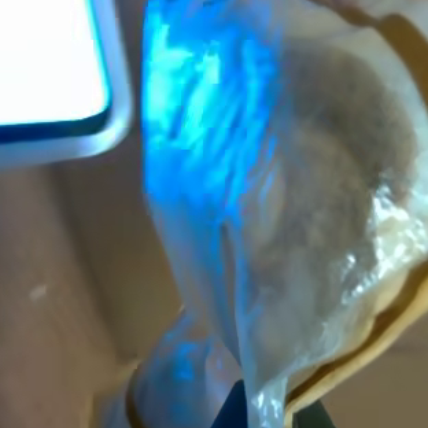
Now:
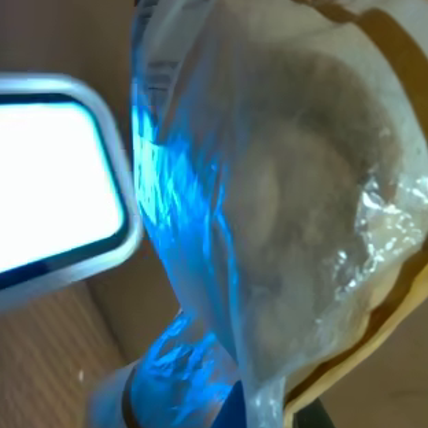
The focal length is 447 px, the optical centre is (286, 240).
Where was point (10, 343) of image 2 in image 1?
out of view
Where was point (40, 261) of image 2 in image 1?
[5, 126]
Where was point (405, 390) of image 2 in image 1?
[400, 357]
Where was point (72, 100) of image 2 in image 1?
out of view
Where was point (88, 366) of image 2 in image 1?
[51, 284]
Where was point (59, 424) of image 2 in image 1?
[10, 342]
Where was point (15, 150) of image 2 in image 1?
out of view
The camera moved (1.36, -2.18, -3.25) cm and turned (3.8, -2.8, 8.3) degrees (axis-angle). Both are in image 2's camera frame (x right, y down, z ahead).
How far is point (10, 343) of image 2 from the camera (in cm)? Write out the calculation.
Match in image 1: out of view, so can't triangulate
Estimated depth ≈ 23.4 cm
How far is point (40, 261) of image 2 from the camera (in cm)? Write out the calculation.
Match in image 1: (5, 126)
Lens distortion: small
With the camera's turn undone = (5, 126) rotated by (-3.8, 2.8, -8.3) degrees = (27, 198)
Disparity in y = 198 − 261 = -63 px
Pixels from centre = 198 − 240 = -42 px
Depth = (focal length × move down − pixels from centre × move ahead) / disparity = (447 × (-2.18) − (-42) × (-3.25)) / (-63) = (-974.46 − 136.5) / (-63) = -1110.96 / (-63) = 17.6 cm
